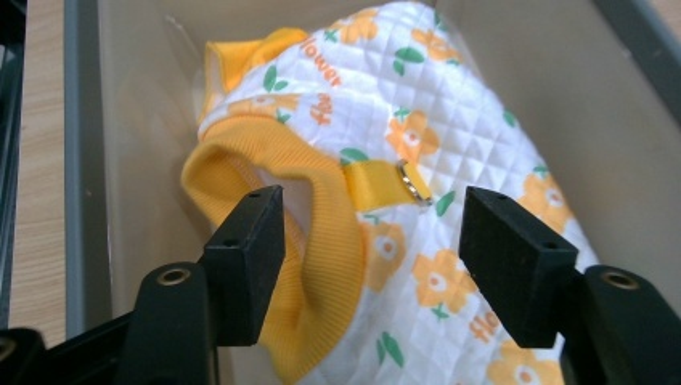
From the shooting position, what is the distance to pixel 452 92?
0.16m

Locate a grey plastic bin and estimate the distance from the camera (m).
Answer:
(89, 161), 0.104 m

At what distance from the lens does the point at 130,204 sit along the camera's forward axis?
0.382ft

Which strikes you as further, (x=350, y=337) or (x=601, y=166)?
(x=601, y=166)

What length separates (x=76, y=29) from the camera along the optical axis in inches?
4.66

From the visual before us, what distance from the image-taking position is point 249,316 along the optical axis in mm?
72

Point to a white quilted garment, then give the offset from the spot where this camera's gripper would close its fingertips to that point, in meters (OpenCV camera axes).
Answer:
(434, 161), offset (0.036, -0.022, 0.056)

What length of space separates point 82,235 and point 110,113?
49 mm

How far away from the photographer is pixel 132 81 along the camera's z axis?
14.3 cm

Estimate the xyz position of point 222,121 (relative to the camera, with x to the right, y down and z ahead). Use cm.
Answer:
(-4.9, -3.0, 14.6)

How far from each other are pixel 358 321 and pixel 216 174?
85 mm

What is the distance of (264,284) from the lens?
81 millimetres

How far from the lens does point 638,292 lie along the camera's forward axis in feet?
0.20

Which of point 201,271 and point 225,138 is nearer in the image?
point 201,271

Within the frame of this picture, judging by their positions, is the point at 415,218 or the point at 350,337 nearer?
the point at 350,337

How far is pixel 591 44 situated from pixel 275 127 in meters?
0.13

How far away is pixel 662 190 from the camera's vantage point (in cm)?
12.3

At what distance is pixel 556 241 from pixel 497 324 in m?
0.08

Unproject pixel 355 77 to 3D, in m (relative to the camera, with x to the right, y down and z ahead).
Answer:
(0.008, -0.058, 0.175)

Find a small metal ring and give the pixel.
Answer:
(410, 185)
